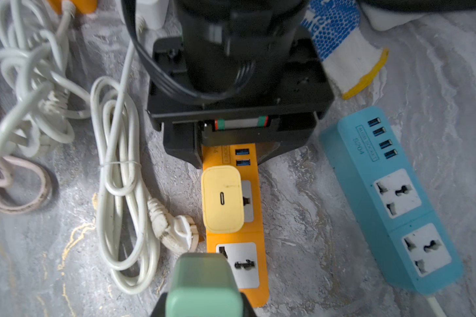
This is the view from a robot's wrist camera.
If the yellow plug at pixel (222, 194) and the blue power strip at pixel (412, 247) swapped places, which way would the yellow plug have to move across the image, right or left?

right

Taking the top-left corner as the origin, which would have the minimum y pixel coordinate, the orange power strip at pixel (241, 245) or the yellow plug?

the yellow plug

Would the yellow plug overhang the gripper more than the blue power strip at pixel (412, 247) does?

no

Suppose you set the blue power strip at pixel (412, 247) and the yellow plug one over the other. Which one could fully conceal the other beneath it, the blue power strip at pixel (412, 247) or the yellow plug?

the blue power strip

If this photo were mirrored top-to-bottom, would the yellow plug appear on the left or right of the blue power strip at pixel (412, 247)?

left

